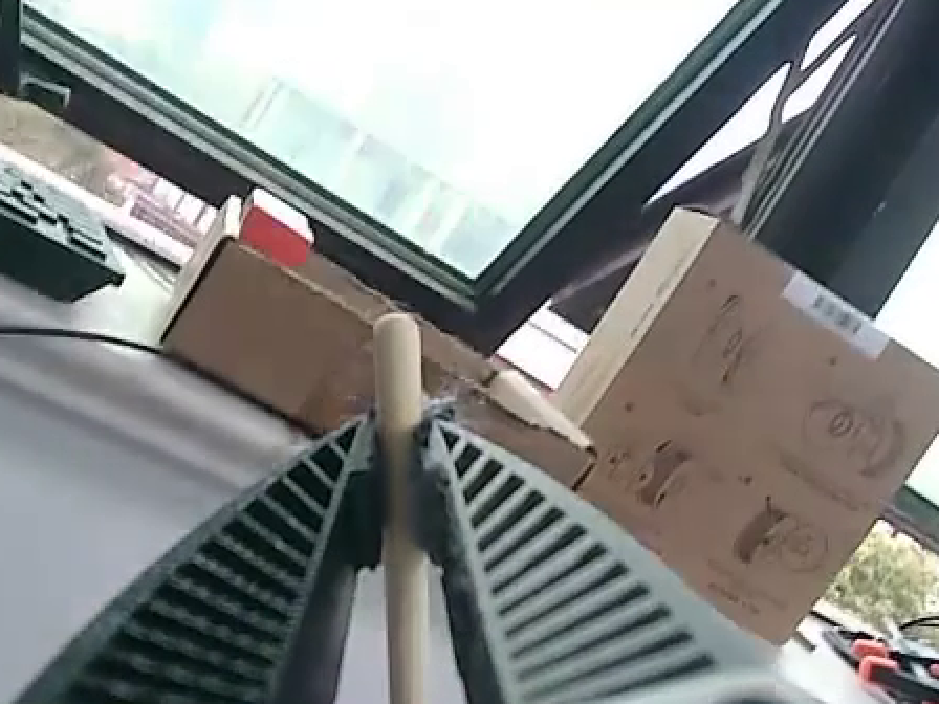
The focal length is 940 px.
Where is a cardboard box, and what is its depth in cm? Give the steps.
Location: (755, 420)
Edge pixels: (600, 324), (872, 520)
Span in pixels = √((872 − 600)² + (520 − 324)²) = 335 px
True span ≈ 18.7 cm
Depth = focal length × true span / span in pixels = 940 × 18.7 / 335 = 52.5 cm
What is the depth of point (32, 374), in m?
0.34
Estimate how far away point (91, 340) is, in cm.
35.0
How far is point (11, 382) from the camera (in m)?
0.34
